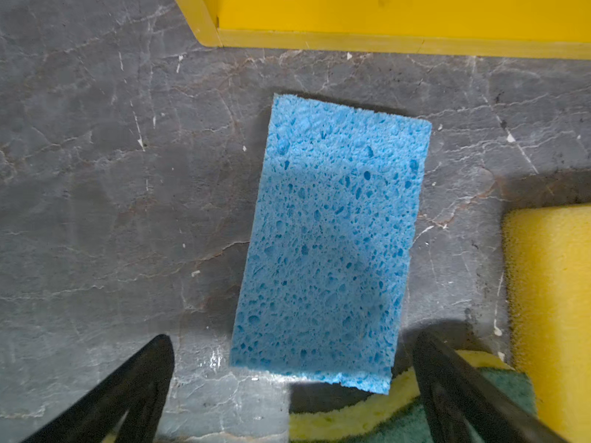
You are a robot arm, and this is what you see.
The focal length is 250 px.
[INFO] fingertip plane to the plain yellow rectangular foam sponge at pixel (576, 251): 2 cm
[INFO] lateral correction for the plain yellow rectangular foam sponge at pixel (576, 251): Right
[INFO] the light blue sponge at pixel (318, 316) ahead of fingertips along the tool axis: 2 cm
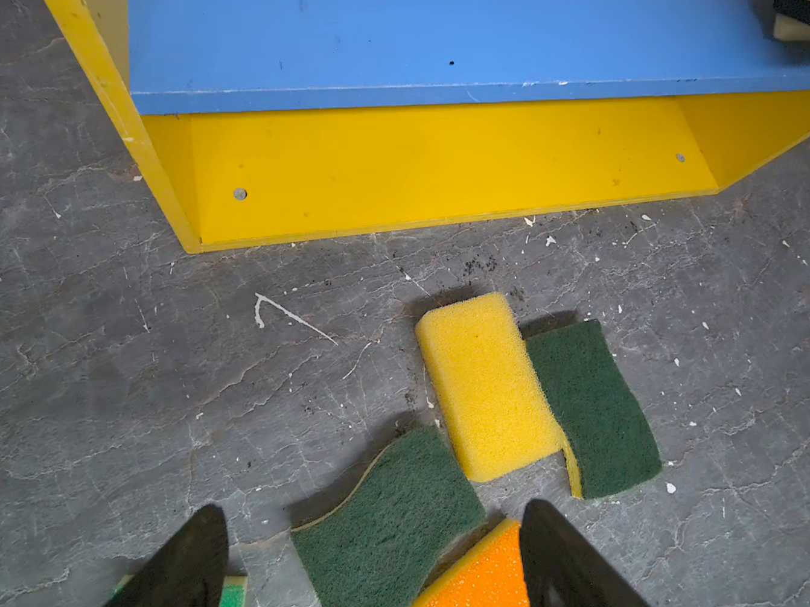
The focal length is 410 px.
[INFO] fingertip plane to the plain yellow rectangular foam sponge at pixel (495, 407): 16 cm
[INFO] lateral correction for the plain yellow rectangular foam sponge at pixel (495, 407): Right
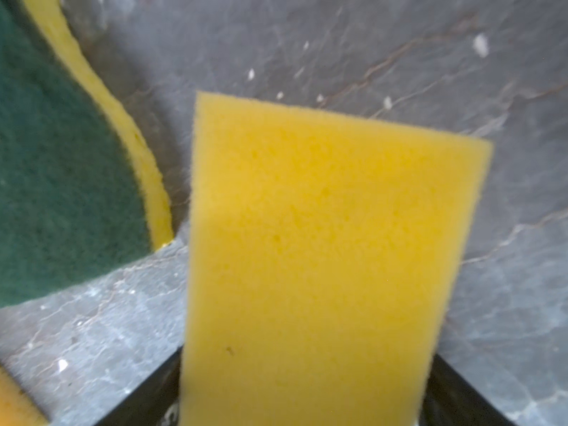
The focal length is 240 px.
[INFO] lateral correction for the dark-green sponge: Left
